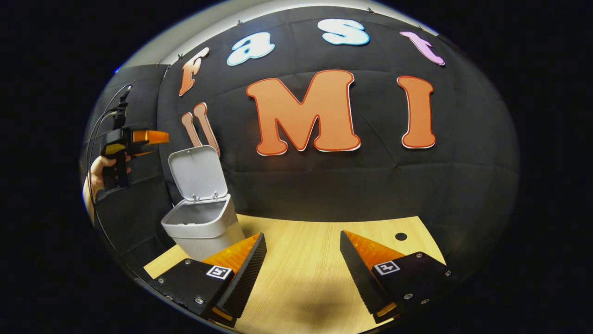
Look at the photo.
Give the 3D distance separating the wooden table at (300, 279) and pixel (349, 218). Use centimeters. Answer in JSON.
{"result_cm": 37.7}
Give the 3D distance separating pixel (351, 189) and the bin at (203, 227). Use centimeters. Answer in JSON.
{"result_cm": 52.8}
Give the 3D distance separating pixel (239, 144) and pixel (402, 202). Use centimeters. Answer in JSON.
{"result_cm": 76.6}
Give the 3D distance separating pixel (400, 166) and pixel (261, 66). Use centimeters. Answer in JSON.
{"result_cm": 70.5}
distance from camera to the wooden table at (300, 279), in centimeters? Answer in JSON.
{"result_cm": 39.4}
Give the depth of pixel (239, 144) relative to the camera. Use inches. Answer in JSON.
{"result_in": 23.0}
